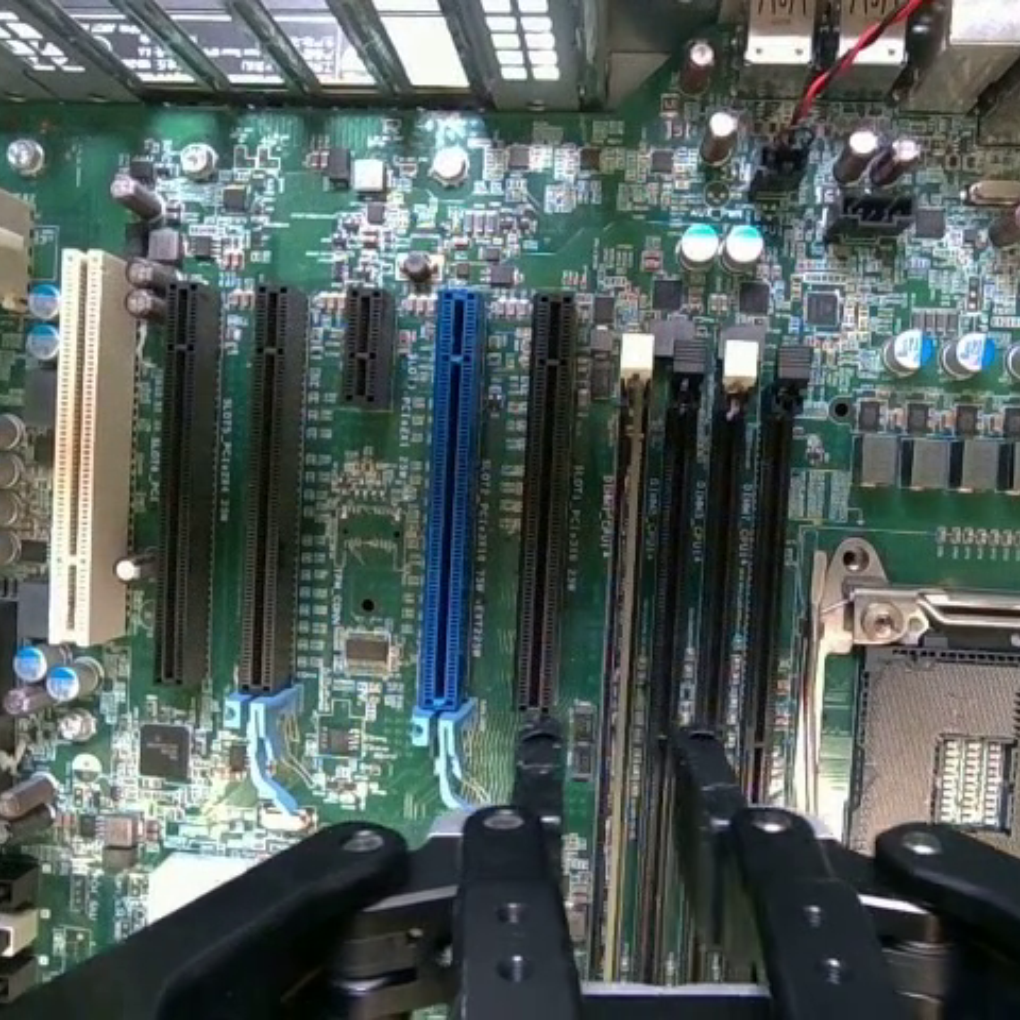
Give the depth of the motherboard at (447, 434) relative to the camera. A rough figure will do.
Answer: 18cm, roughly.
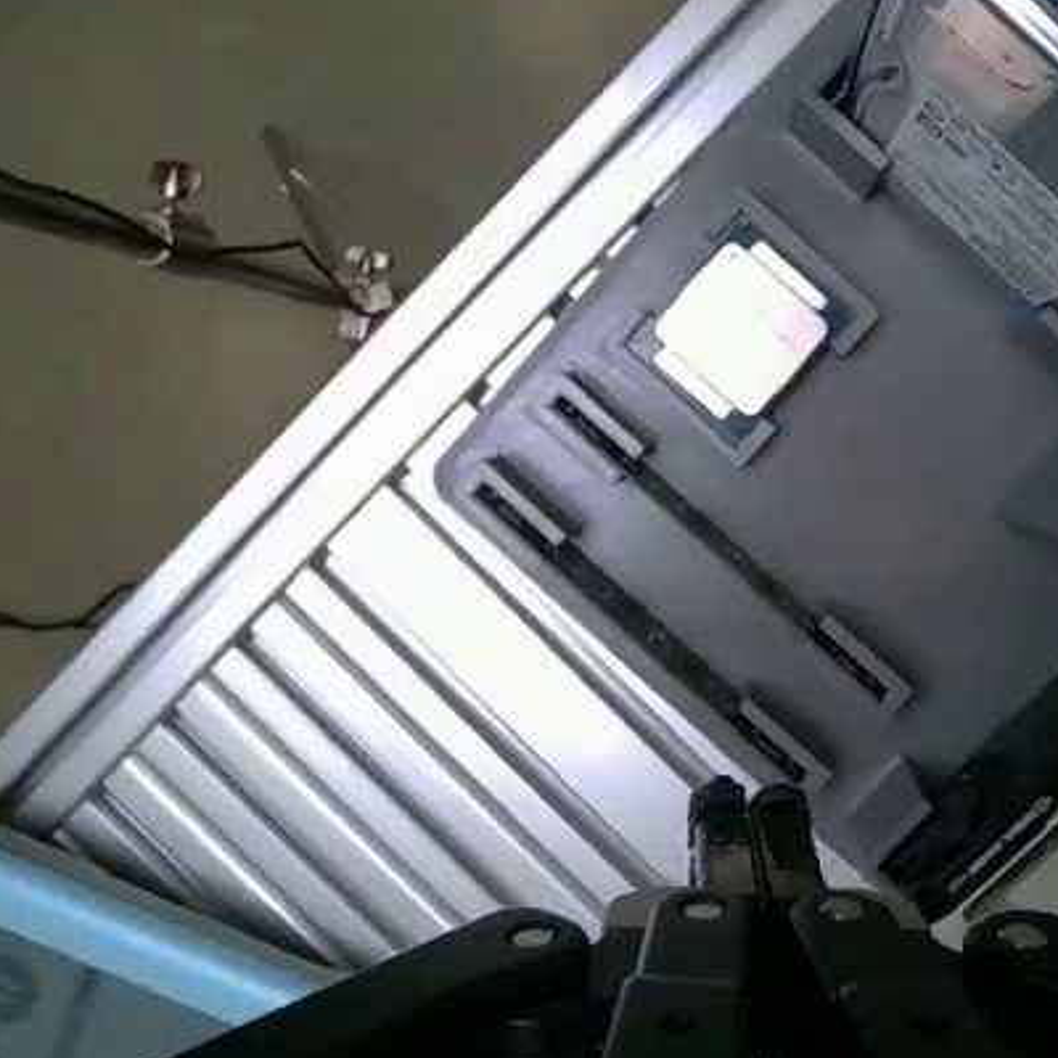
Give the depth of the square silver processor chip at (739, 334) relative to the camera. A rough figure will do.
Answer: 31cm, roughly.
